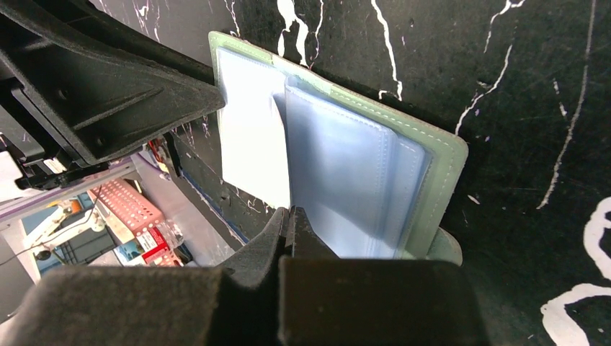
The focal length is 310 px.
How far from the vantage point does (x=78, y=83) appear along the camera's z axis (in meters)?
0.16

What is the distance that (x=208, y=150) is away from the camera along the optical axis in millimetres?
292

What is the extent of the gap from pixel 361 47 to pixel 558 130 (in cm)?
6.7

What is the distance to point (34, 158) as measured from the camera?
0.16 m

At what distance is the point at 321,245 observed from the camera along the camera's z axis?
0.307ft

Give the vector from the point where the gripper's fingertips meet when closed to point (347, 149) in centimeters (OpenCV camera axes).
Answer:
(2.5, -2.9, -1.7)

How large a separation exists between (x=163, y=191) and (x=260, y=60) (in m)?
0.51

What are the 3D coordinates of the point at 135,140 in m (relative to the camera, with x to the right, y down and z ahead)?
(-0.101, -0.021, 0.184)

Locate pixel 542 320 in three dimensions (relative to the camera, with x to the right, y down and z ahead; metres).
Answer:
(0.083, 0.051, 0.108)

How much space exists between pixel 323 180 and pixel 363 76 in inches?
2.19

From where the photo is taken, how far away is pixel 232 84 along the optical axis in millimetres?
181

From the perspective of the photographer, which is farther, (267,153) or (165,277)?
(267,153)

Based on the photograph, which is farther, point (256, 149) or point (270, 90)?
point (256, 149)

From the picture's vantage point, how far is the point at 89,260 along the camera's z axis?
2459 millimetres

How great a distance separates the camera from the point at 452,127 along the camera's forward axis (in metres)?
0.10

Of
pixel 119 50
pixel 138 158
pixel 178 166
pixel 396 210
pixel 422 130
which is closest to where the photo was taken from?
pixel 422 130

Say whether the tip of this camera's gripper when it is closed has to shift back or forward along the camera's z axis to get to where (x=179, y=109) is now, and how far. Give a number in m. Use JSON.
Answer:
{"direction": "forward", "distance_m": 0.038}

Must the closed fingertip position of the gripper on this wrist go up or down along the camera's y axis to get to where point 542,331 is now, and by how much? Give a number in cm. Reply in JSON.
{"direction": "down", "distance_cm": 3.8}

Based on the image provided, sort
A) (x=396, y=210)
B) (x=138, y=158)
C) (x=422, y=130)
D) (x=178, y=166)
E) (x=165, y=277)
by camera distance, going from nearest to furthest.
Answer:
(x=165, y=277)
(x=422, y=130)
(x=396, y=210)
(x=178, y=166)
(x=138, y=158)

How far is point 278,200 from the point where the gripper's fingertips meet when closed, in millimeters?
48

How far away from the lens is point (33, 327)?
29mm

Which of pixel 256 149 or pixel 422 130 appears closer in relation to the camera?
pixel 422 130

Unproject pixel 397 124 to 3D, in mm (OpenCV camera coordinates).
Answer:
(33, -19, 112)

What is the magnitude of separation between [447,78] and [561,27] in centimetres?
2.9

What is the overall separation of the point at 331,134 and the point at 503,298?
0.303 ft

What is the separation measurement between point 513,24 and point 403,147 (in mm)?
47

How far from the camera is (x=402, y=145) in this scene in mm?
112
